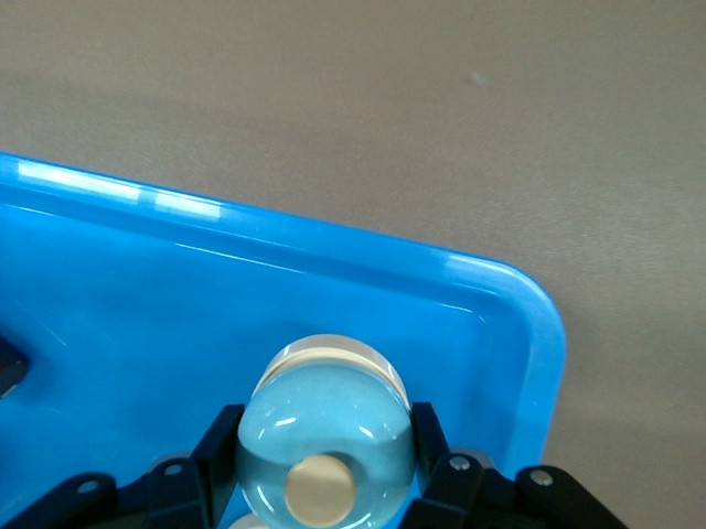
How far does the spot at pixel column 637, row 428 lie from the point of view of this shot? (in millimeters)
197 millimeters.
How far away does the spot at pixel column 33, row 103 sit from the point where this was shot? (in millimeters)
Approximately 212 millimeters.
does the spot at pixel column 658, row 449 exceed 150 millimeters in distance from the camera
Answer yes or no.
Yes
Guess how far the spot at pixel column 234, row 267 is from the lens. (in millimeters)
The depth is 205 millimeters.
